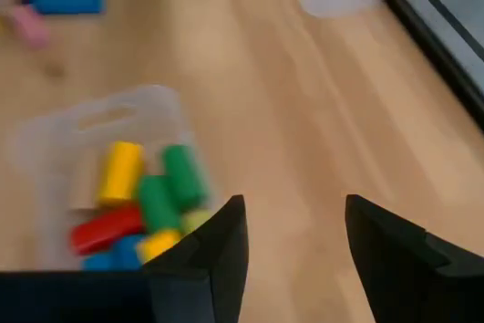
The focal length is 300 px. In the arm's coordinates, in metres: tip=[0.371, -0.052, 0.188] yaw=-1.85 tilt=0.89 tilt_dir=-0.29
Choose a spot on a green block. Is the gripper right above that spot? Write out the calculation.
Green block: at (161, 217)
Going straight down, the gripper lands at: (274, 288)
Error right in the image ≈ -0.102 m
Error up in the image ≈ 0.053 m
Image right, in the arm's axes = (cos(yaw), sin(yaw)) = (cos(-1.85), sin(-1.85)) = (-0.276, -0.961)
Image up, in the arm's axes = (-sin(yaw), cos(yaw)) = (0.961, -0.276)
Move = error right * image right + error up * image up = -0.102 * (-0.276, -0.961) + 0.053 * (0.961, -0.276) = (0.079, 0.083) m
Goal = tip + move = (0.371, -0.052) + (0.079, 0.083) = (0.450, 0.031) m
Distance to move = sqrt(0.079^2 + 0.083^2) = 0.115 m
Lined up (within 0.02 m)? 0.115 >= 0.02, so no
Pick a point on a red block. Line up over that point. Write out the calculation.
Red block: at (95, 235)
Going straight down, the gripper lands at: (274, 288)
Error right in the image ≈ -0.158 m
Error up in the image ≈ 0.037 m
Image right, in the arm's axes = (cos(yaw), sin(yaw)) = (cos(-1.85), sin(-1.85)) = (-0.276, -0.961)
Image up, in the arm's axes = (-sin(yaw), cos(yaw)) = (0.961, -0.276)
Move = error right * image right + error up * image up = -0.158 * (-0.276, -0.961) + 0.037 * (0.961, -0.276) = (0.079, 0.142) m
Goal = tip + move = (0.371, -0.052) + (0.079, 0.142) = (0.450, 0.090) m
Distance to move = sqrt(0.079^2 + 0.142^2) = 0.162 m
Lined up before the move (within 0.02 m)? 0.162 >= 0.02, so no
